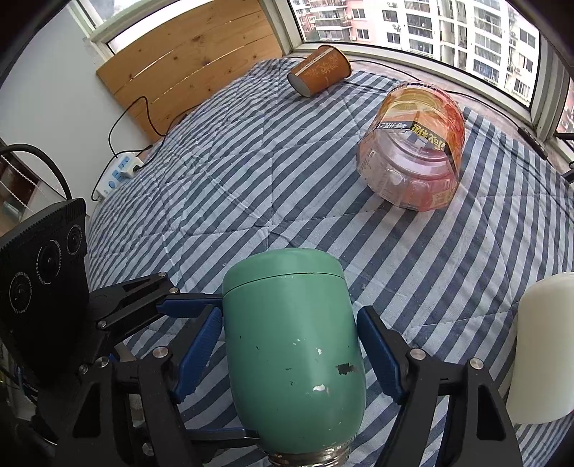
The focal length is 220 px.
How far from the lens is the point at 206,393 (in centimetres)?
14.7

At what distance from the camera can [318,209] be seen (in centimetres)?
19.3

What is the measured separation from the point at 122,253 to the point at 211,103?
1.142ft

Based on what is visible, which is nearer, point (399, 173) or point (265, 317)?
point (265, 317)

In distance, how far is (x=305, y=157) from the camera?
0.737ft

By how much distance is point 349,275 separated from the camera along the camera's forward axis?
0.525 feet

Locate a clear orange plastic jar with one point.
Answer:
[413, 144]

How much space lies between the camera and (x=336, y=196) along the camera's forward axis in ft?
0.63

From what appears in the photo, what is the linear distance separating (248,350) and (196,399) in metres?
0.12

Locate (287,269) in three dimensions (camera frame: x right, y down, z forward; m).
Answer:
(0.000, 0.009, 0.102)

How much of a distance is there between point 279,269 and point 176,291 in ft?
0.29

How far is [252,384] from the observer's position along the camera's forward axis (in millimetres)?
85

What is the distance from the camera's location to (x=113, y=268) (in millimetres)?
256

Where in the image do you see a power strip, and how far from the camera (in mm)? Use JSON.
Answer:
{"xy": [118, 174], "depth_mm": 375}

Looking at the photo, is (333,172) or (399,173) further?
(333,172)

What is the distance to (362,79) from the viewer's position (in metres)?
0.27

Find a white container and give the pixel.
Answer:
[541,345]

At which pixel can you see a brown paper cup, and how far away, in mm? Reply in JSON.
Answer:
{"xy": [319, 69], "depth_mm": 239}

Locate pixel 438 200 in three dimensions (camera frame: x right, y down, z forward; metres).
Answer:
(0.109, -0.036, 0.130)

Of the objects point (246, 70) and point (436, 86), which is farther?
point (246, 70)

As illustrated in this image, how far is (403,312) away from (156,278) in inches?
7.33

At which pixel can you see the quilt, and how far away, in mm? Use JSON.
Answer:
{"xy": [251, 180], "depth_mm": 234}
